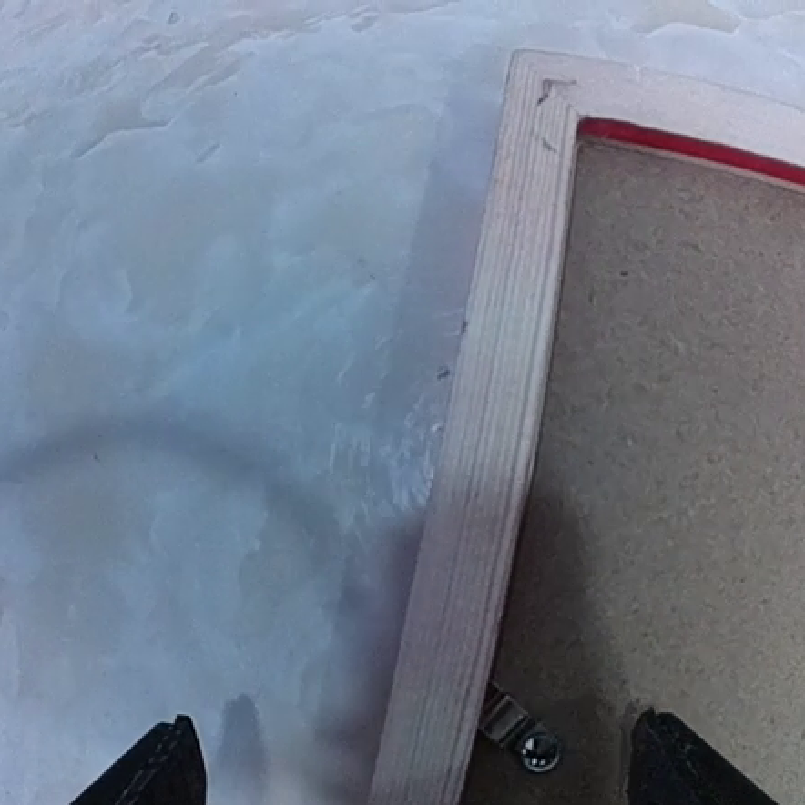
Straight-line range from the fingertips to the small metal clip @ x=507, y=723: 2.3 cm.
